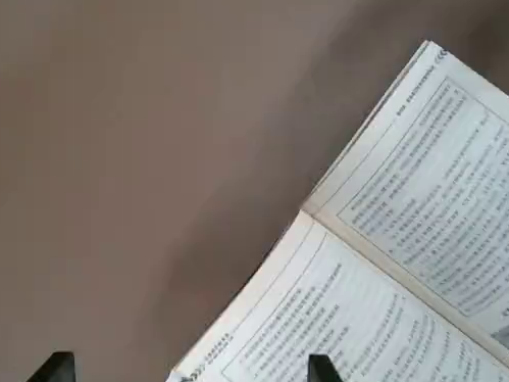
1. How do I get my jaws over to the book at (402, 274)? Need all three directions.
14.0 cm to the right, 0.4 cm up, 12.8 cm forward
